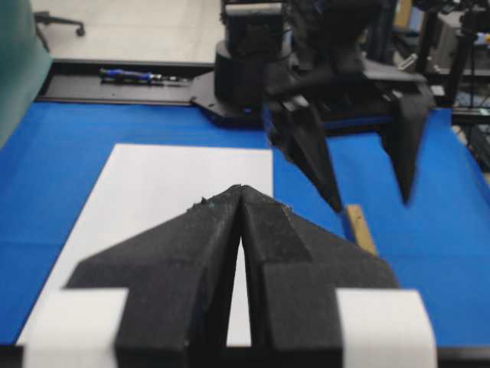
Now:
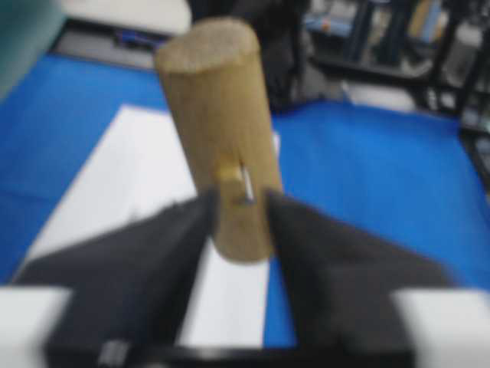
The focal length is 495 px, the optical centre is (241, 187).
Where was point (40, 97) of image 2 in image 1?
[34, 145]
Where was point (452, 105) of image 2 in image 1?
[442, 93]
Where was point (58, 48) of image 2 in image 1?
[47, 94]
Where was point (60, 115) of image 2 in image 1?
[56, 159]
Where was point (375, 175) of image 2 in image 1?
[373, 174]
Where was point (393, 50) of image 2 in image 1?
[381, 45]
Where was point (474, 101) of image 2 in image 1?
[464, 86]
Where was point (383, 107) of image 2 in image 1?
hidden
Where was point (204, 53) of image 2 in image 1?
moved
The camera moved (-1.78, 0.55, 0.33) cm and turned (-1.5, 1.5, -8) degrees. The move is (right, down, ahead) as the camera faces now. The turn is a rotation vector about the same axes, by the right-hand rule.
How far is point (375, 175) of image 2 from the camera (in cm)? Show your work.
Same point in image 1: (373, 174)
Lens distortion: small
Without the rotation = (373, 174) rotated by (1.5, -1.5, 8) degrees = (361, 179)
Shift in x = 361 - 375 = -14 px
Pixels from centre = 361 - 241 = 120 px
Depth = (focal length * move right - pixels from centre * move ahead) / shift = (495 * (-1.78) - 120 * 0.33) / (-14) = (-881.1 - 39.6) / (-14) = -920.7 / (-14) = 65.8 cm
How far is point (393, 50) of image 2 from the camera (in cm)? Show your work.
Same point in image 1: (381, 45)
Lens distortion: small
Without the rotation = (381, 45) rotated by (1.5, -1.5, 8) degrees = (387, 52)
Shift in x = 387 - 393 = -6 px, too small to triangulate
Depth by eye ≈ 181.1 cm
